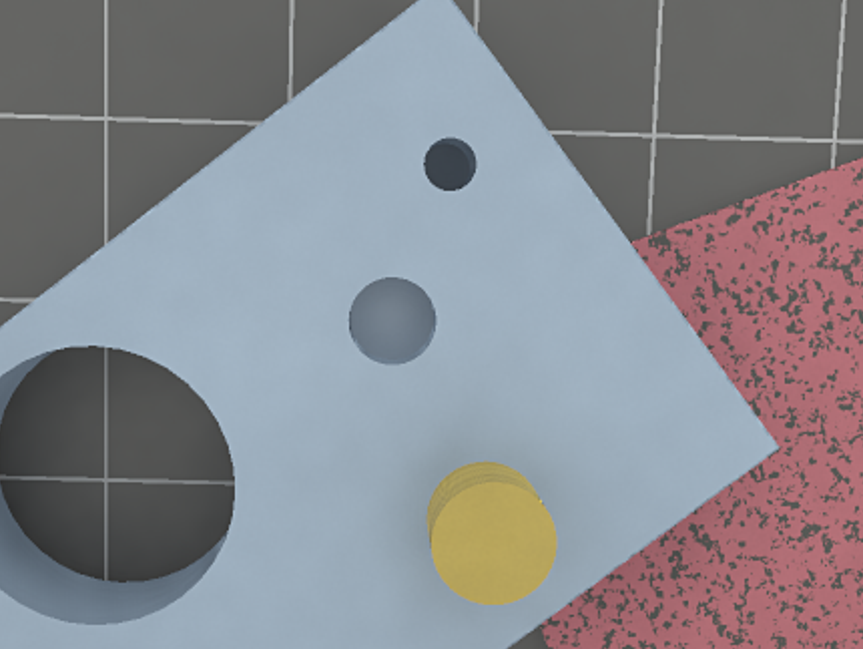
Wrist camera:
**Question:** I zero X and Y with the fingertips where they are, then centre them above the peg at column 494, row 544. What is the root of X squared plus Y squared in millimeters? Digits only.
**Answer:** 30

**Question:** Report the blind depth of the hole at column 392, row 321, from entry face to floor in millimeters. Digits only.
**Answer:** 9

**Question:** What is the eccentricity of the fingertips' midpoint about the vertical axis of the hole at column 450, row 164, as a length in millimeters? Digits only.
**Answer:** 80

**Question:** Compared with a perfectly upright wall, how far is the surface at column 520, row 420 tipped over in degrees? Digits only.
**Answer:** 90

